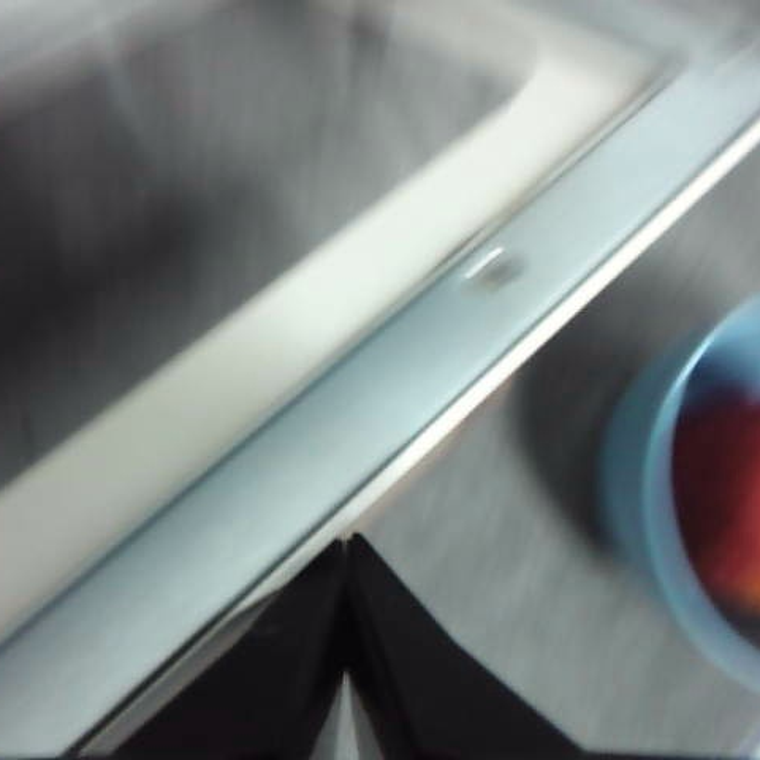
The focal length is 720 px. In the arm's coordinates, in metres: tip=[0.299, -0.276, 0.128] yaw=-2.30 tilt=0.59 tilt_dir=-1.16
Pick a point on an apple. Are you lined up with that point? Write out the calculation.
Apple: at (754, 463)
Where the gripper would land: (257, 531)
Offset right in the image ≈ 0.146 m
Offset up in the image ≈ 0.020 m
Image right, in the arm's axes = (cos(yaw), sin(yaw)) = (cos(-2.30), sin(-2.30)) = (-0.666, -0.746)
Image up, in the arm's axes = (-sin(yaw), cos(yaw)) = (0.746, -0.666)
Move = offset right × image right + offset up × image up = 0.146 × (-0.666, -0.746) + 0.020 × (0.746, -0.666) = (-0.082, -0.122) m
New position = tip + move = (0.299, -0.276) + (-0.082, -0.122) = (0.217, -0.398) m
Distance to move = √((-0.082)² + (-0.122)²) = 0.147 m
Lined up (within 0.02 m)? 0.147 ≥ 0.02, so no
